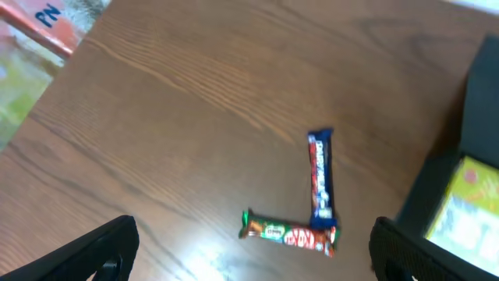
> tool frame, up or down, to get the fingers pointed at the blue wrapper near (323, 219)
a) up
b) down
b)
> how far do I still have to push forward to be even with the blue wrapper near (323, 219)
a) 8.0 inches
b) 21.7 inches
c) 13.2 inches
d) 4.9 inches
a)
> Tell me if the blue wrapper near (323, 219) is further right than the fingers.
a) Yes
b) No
a)
